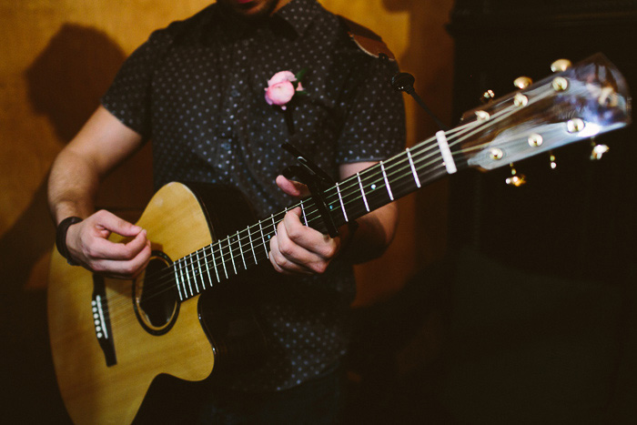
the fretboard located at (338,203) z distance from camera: 75.7 centimetres.
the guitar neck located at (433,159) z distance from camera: 65.8 centimetres.
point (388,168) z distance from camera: 70.3 centimetres.
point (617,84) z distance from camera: 55.7 centimetres.
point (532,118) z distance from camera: 60.7 centimetres.
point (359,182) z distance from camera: 73.4 centimetres.
